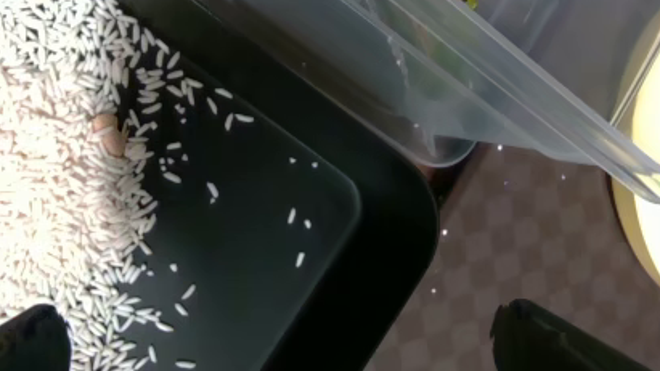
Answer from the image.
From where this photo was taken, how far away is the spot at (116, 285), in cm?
Its depth is about 18.2cm.

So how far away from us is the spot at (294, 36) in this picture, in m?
About 0.185m from the camera.

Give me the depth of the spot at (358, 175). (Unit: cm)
It's 20.2cm away.

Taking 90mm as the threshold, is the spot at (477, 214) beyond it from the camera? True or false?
True.

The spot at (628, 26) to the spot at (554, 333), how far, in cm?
Just about 20.6cm.

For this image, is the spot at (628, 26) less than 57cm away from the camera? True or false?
True.

